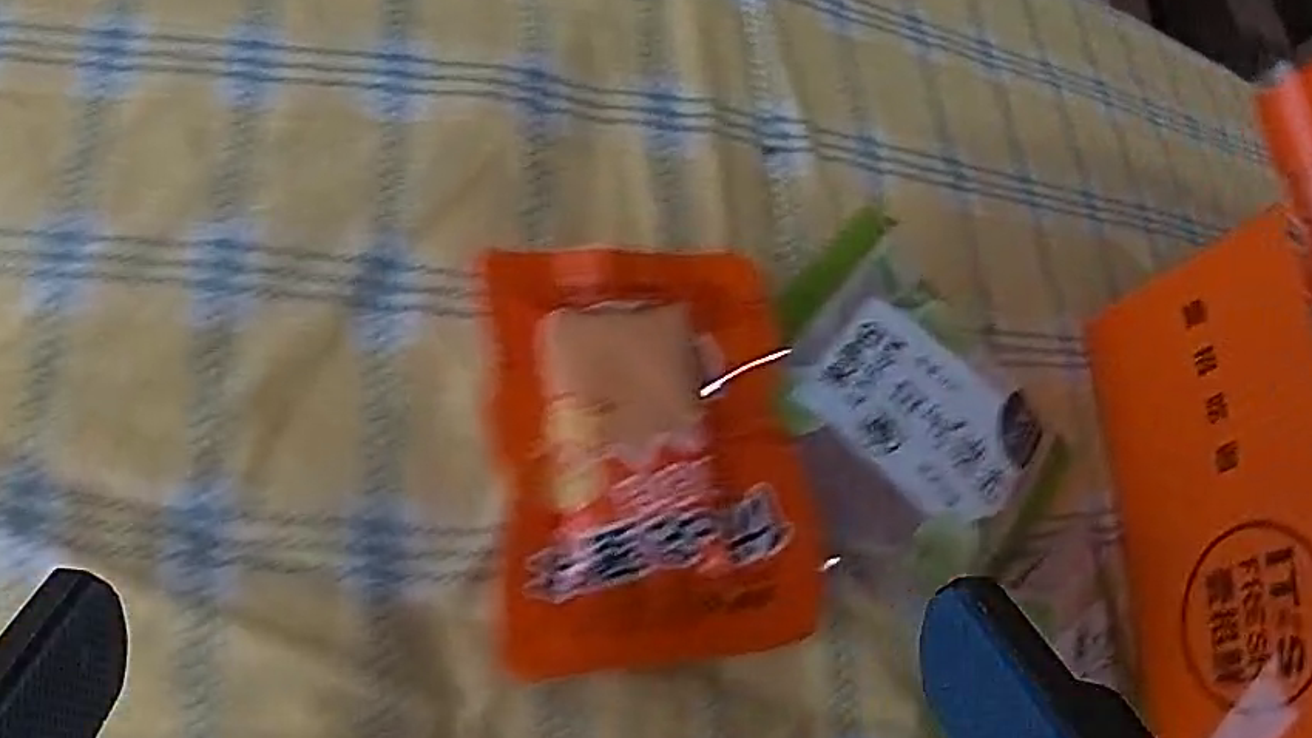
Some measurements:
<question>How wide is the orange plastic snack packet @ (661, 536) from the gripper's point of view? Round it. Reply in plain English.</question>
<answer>Probably around 0.05 metres.</answer>
